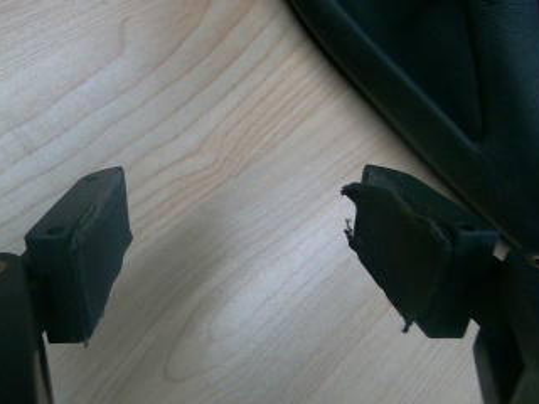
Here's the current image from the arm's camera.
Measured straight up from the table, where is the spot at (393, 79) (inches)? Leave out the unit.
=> 0.7
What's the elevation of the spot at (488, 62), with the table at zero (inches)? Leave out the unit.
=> 1.4
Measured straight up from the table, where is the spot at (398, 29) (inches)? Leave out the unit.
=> 0.7
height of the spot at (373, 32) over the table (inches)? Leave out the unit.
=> 0.8
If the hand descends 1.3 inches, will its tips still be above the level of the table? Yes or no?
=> yes
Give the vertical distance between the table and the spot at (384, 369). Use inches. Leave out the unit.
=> 0.0
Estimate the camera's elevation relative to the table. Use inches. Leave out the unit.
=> 5.9
